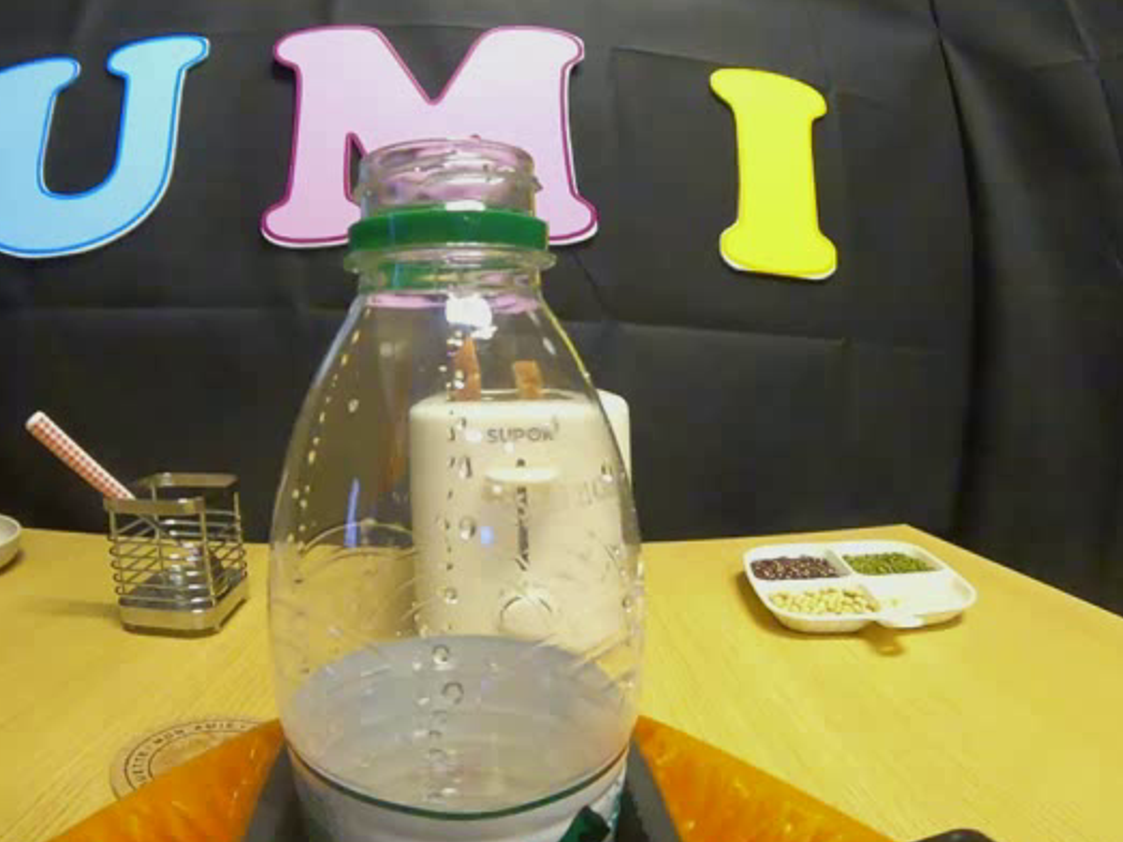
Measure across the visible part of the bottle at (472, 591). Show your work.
Actual size ≈ 6.0 cm
Edge pixels: (271, 591), (640, 591)
Apparent size = 640 - 271 = 369 px
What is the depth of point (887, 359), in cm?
71.1
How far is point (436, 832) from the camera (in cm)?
9.7
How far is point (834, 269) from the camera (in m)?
0.695
